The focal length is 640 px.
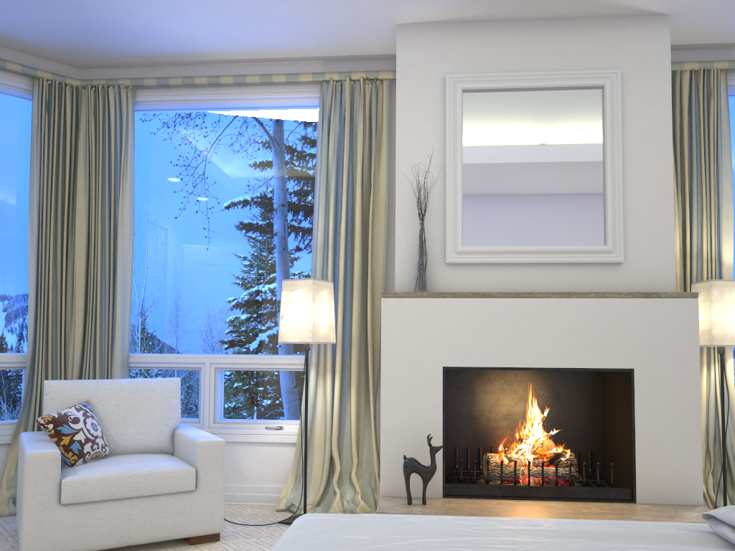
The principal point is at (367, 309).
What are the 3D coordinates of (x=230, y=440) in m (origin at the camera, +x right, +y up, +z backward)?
(-0.76, -0.73, -3.54)

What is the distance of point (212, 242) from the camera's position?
3709 mm

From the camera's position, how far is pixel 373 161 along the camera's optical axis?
11.4 ft

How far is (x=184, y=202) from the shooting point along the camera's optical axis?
3737 millimetres

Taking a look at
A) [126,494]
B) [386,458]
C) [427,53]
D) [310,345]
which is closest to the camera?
[126,494]

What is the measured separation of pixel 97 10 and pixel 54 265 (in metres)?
1.39

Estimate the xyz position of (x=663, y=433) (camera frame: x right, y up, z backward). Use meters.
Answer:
(1.35, -0.56, -2.89)

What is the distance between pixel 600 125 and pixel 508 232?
680 mm

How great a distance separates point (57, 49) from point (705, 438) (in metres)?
4.05

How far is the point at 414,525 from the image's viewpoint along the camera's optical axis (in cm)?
128

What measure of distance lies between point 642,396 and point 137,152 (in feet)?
10.1

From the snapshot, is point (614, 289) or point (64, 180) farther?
point (64, 180)

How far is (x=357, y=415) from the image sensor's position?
341 cm

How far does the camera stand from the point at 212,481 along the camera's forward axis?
2816mm

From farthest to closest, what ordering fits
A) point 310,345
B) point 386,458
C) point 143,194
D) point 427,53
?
point 143,194
point 310,345
point 427,53
point 386,458

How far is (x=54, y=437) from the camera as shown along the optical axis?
8.87 ft

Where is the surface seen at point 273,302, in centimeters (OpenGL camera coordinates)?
(-54, 4, -366)

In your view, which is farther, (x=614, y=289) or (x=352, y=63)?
(x=352, y=63)

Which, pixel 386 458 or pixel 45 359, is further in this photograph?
pixel 45 359

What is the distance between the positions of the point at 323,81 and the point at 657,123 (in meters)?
1.77

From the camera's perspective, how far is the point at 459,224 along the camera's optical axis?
309cm

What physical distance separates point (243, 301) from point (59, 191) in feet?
3.97

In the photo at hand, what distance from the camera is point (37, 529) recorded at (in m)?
2.47
